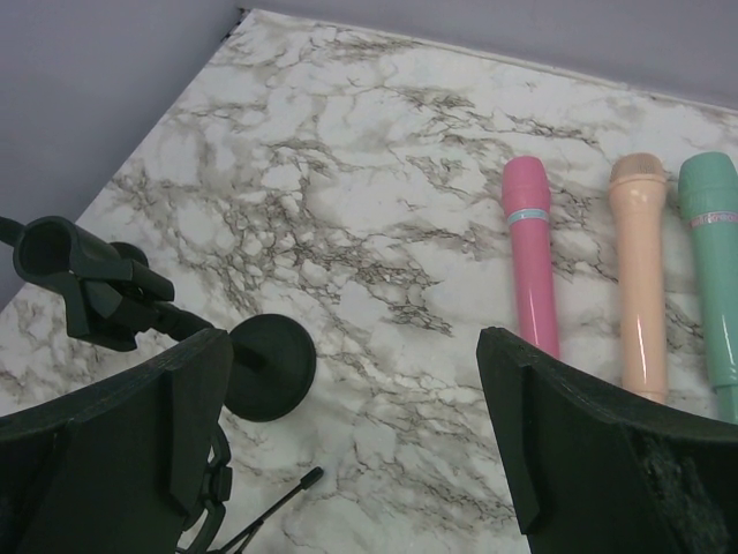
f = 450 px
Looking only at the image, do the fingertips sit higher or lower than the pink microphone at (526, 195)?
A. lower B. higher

A.

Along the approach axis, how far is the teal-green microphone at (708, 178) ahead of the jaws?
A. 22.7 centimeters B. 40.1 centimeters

A.

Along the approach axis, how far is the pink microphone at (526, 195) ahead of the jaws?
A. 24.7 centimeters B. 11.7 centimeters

A.

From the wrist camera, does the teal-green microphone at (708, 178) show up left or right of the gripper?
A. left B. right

B.

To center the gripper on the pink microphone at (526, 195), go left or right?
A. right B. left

A.

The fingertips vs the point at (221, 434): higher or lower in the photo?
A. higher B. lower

A.

